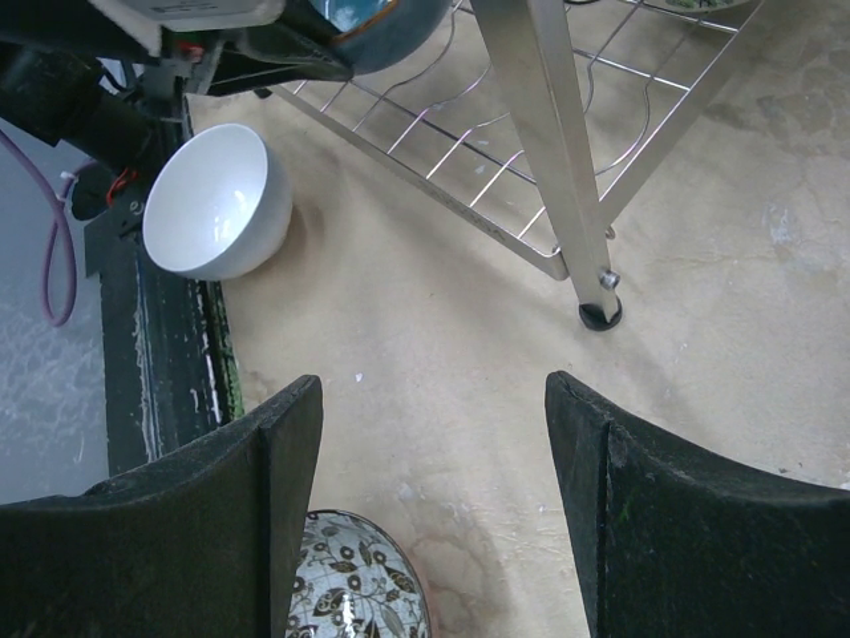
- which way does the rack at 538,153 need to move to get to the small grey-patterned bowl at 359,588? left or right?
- Left
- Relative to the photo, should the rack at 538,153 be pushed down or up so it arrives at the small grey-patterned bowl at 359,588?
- Down
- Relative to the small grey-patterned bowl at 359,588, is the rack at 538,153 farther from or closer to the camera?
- Closer
